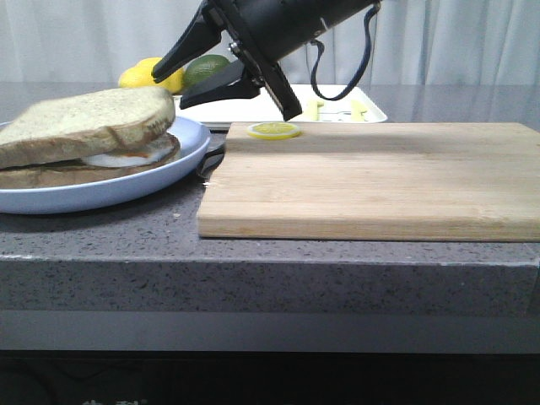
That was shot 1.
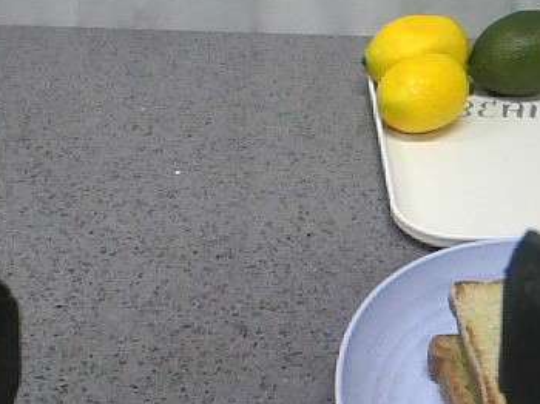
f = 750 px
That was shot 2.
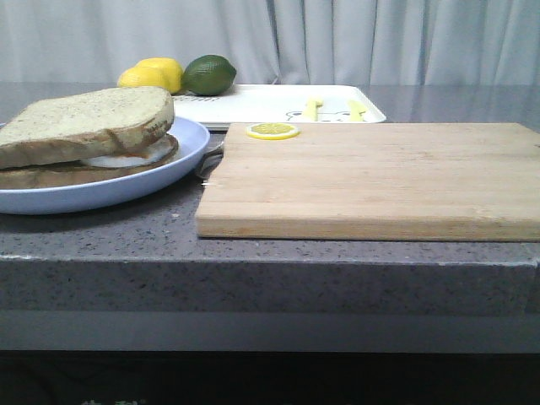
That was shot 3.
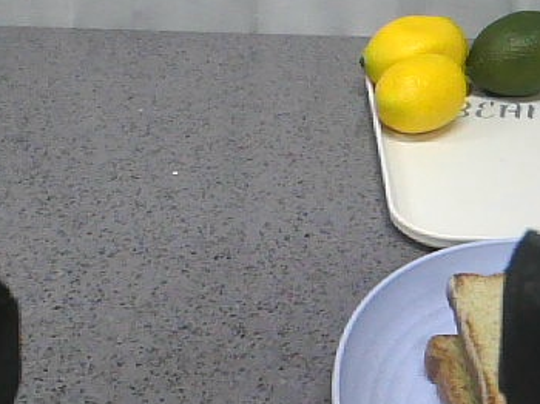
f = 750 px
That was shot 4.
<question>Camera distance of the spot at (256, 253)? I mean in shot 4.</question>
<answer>43.7 cm.</answer>
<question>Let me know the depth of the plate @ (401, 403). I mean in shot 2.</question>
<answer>33.7 cm.</answer>
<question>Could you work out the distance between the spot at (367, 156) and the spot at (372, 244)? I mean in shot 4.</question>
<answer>10.5 cm.</answer>
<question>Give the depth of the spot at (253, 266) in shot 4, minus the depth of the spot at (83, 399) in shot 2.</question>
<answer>8.3 cm.</answer>
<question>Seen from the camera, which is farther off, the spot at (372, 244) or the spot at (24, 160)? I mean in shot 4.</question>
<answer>The spot at (24, 160).</answer>
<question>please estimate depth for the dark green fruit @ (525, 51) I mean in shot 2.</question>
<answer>57.8 cm.</answer>
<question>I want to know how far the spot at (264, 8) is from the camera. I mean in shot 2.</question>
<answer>73.0 cm.</answer>
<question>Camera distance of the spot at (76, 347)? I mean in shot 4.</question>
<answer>37.1 cm.</answer>
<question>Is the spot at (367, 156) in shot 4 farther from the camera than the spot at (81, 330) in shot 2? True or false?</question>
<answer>True.</answer>
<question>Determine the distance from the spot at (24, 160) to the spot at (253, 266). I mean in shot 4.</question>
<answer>19.9 cm.</answer>
